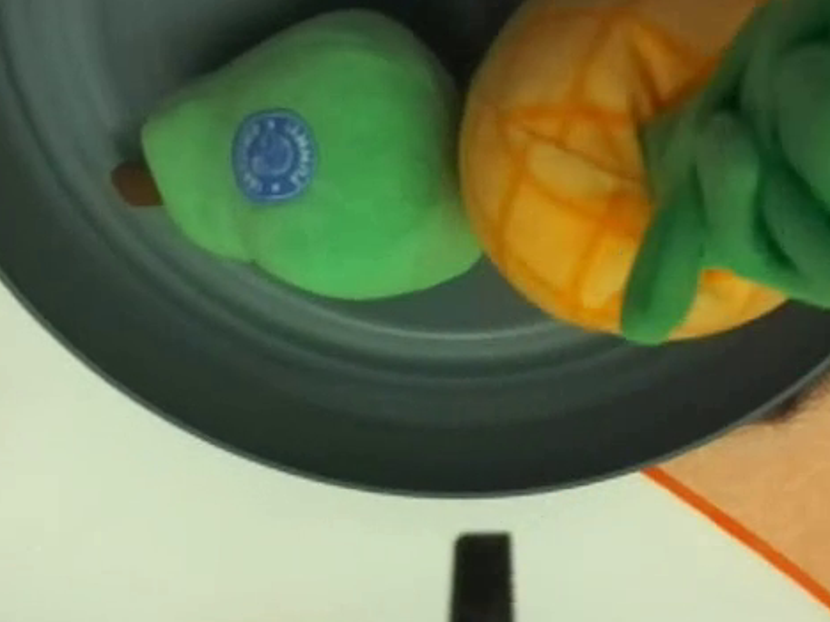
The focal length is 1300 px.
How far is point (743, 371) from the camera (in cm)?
35.2
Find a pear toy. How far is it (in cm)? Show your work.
Pixel: (327, 156)
Edges: (266, 42), (369, 300)
Apparent span = √((369 - 266)² + (300 - 42)²) = 278 px
Physical span ≈ 6.0 cm
Distance from the camera = focal length · physical span / apparent span = 1300 · 6.0 / 278 = 28.1 cm
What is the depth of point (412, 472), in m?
0.371
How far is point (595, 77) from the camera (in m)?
0.246
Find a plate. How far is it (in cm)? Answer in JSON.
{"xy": [433, 431], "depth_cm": 37.3}
